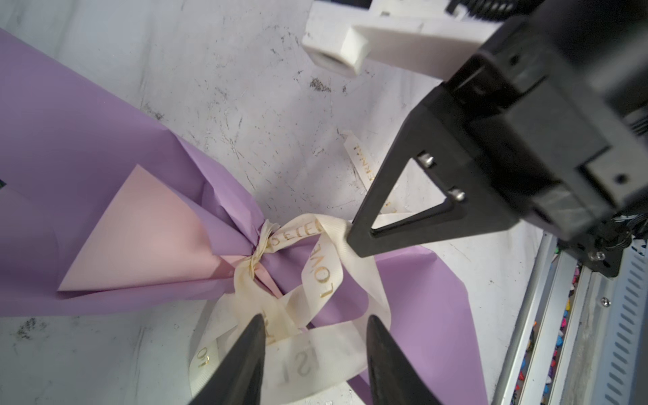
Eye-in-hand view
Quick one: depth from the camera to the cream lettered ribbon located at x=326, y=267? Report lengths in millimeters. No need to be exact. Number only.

137

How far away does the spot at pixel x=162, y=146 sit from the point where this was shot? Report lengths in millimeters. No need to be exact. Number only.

154

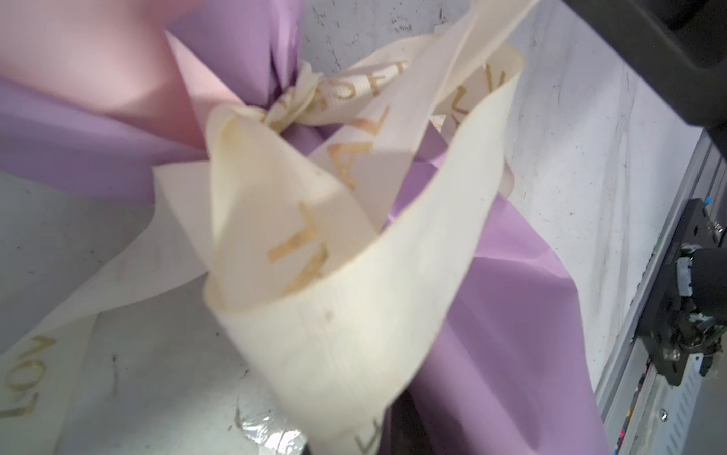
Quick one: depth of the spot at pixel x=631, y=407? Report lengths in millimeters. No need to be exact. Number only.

288

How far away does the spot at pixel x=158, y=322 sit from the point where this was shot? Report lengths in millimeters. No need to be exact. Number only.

129

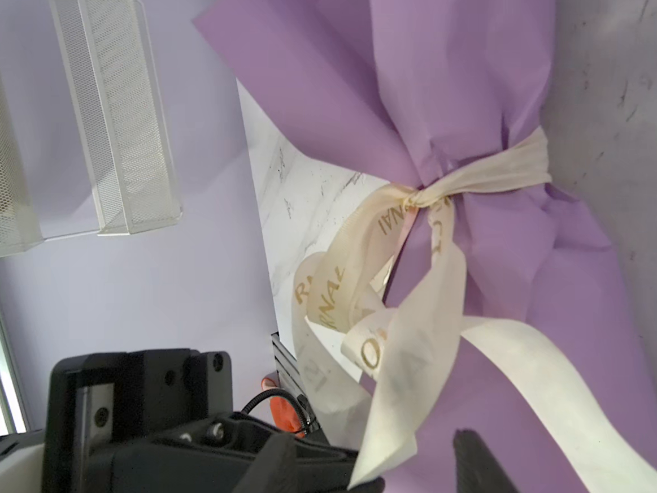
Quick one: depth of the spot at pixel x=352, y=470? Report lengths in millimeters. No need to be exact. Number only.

126

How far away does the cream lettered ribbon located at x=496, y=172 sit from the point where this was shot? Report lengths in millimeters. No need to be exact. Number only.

129

